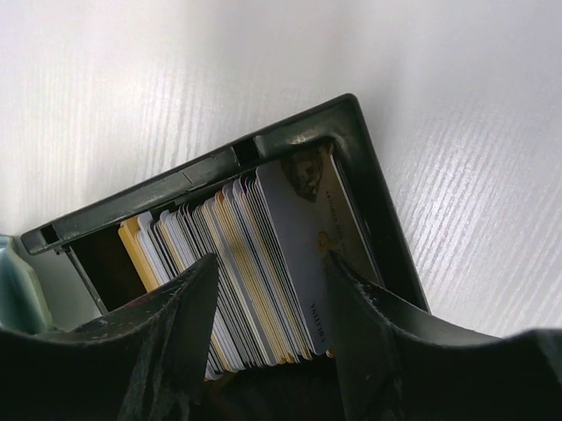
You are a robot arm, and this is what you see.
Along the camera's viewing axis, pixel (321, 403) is 15 centimetres out.
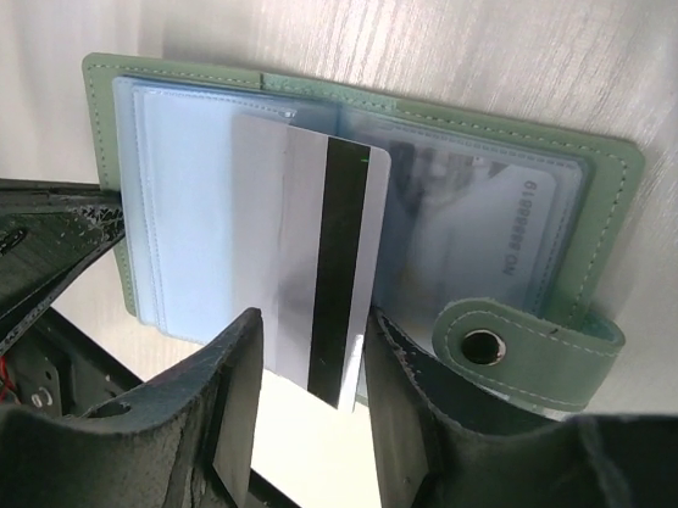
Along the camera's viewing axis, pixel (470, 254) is 13 centimetres out.
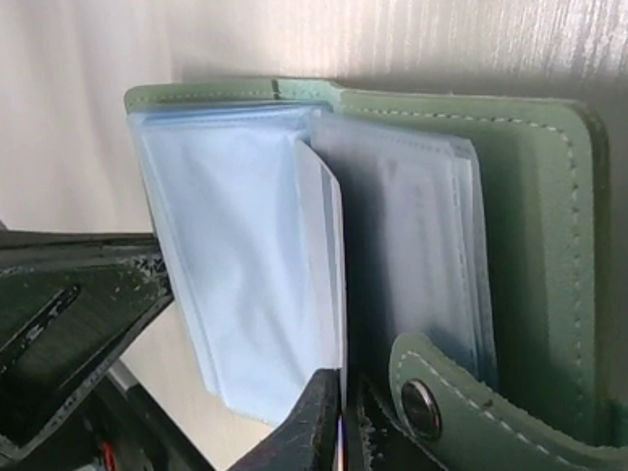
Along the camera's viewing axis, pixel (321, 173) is 13 centimetres out.
